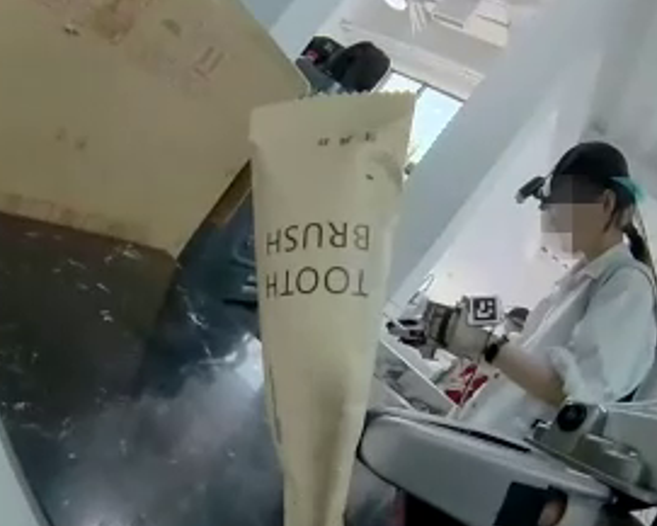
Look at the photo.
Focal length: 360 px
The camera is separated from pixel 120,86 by 33.6cm.
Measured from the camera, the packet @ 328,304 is 10.2cm away.
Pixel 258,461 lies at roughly 21.5cm from the camera.
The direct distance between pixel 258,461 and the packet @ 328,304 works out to 17.2cm.
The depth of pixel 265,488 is 19.5cm.
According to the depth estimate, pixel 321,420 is 9.3cm from the camera.
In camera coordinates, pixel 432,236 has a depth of 129.9cm.
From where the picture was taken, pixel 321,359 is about 9.8cm away.
